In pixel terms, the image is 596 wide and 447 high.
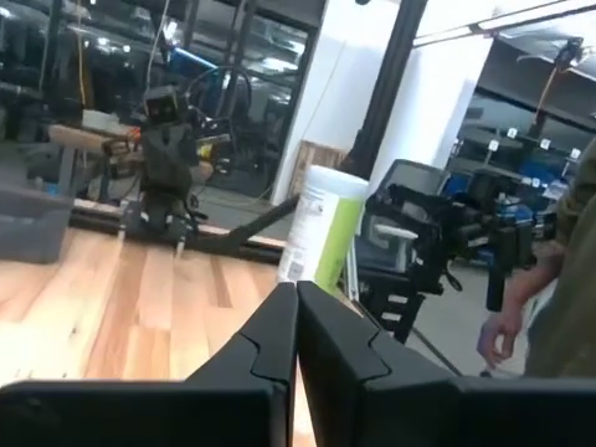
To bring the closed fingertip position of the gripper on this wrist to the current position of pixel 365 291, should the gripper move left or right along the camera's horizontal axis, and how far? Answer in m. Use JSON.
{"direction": "right", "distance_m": 0.139}

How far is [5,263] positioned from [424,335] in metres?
3.00

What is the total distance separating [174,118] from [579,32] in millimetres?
4055

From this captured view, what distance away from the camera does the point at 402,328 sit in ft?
3.02

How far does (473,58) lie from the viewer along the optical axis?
3.78m

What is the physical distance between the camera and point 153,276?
23.26 inches

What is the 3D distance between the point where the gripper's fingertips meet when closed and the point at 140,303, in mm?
450

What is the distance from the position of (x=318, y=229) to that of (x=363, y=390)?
1.981 ft

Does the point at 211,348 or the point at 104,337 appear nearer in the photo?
the point at 104,337

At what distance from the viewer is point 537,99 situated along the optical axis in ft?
13.15

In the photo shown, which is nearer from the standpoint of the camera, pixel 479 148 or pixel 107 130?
pixel 107 130

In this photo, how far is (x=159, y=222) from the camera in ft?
2.33

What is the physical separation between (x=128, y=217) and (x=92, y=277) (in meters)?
0.20

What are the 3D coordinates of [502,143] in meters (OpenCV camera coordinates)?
(1.905, -0.751, 3.946)

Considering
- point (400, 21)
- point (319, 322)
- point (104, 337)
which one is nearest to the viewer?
point (319, 322)

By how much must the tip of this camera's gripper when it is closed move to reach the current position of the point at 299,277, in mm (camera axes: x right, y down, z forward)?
(1, 70, 566)

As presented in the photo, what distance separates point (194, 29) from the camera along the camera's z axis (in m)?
3.51

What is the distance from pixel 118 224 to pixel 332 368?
2.380ft

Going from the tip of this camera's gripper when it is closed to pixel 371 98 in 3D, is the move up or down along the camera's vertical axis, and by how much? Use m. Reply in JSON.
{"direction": "up", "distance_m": 0.251}

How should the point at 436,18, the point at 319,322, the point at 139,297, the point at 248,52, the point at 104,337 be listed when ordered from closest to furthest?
the point at 319,322
the point at 104,337
the point at 139,297
the point at 436,18
the point at 248,52

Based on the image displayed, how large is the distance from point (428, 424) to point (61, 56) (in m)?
4.13

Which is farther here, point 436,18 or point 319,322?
point 436,18

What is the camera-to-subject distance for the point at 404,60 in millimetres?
735

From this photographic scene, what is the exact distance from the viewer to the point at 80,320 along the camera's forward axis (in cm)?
42.4

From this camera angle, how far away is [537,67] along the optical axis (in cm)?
397.5

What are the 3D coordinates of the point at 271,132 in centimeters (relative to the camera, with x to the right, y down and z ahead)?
(-26.3, -86.8, 383.4)

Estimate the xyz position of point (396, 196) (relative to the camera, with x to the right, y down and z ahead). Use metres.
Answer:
(0.267, -0.073, 1.132)
